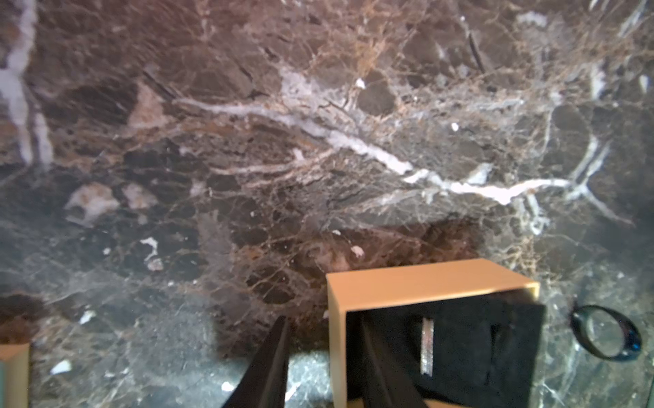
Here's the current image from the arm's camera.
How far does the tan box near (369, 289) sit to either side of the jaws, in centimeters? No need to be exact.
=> Right 2 cm
